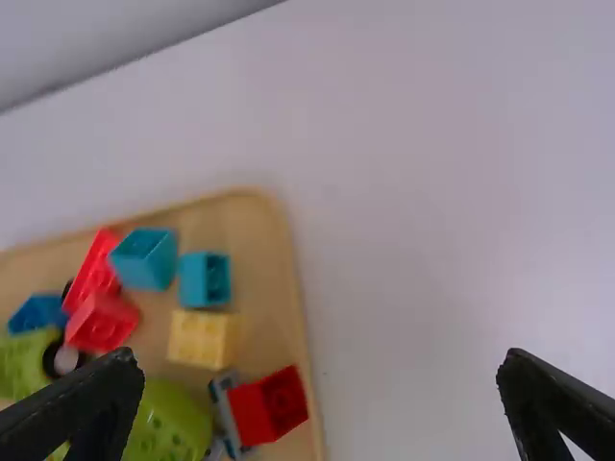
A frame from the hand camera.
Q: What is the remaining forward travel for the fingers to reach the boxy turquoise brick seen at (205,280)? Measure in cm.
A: 11.7 centimeters
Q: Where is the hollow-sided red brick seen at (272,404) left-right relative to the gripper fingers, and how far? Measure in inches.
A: left 0.9 inches
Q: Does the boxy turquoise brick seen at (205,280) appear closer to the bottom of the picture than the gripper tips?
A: no
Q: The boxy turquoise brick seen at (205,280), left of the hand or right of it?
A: left
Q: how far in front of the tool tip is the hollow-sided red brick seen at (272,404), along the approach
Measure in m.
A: 0.071 meters
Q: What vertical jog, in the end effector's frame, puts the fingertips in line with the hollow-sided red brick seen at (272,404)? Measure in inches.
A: down 3.9 inches
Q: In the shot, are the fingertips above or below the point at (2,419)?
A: above
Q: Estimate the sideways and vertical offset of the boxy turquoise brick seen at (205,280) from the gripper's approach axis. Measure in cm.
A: left 6.6 centimeters / down 5.0 centimeters
